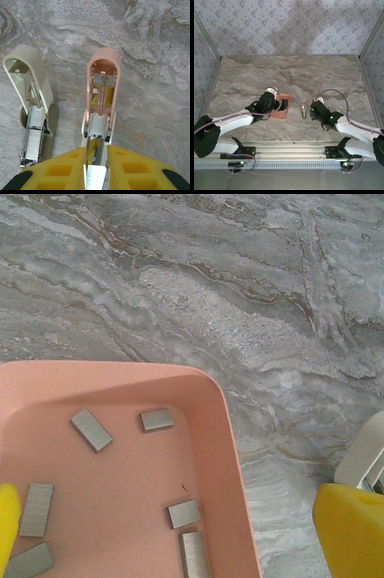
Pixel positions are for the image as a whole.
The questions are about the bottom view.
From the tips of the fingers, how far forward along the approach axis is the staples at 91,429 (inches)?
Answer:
It's 3.7 inches.
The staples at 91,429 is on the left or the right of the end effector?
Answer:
That's left.
